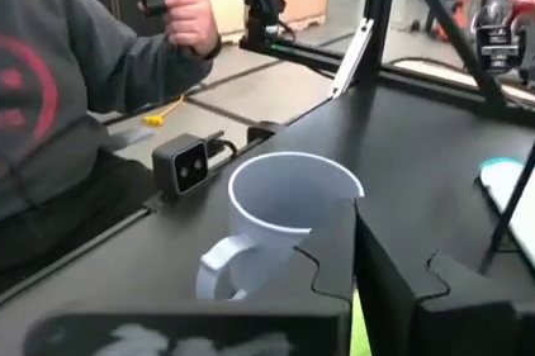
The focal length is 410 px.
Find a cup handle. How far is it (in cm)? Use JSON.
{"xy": [235, 245], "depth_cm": 23.4}
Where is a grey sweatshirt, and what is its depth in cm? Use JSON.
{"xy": [14, 41], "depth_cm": 63.4}
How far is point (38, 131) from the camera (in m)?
0.684
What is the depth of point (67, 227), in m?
0.700
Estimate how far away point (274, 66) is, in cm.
349.5
